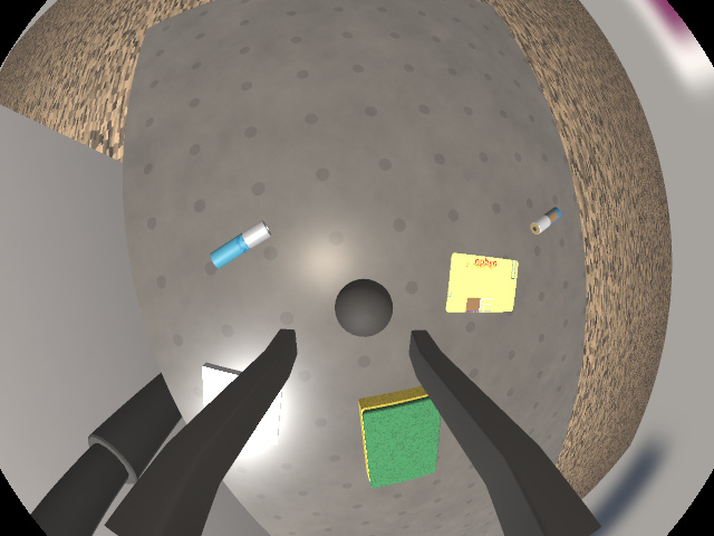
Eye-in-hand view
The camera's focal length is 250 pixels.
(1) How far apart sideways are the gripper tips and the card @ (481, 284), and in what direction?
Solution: right: 4.8in
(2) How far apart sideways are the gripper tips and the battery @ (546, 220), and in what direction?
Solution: right: 8.2in
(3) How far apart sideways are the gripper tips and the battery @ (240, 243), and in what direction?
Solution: left: 3.3in
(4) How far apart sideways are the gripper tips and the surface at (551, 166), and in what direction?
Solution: right: 9.8in
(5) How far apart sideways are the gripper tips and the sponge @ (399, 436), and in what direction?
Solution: right: 1.6in
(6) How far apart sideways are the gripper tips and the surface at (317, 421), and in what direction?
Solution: left: 1.4in
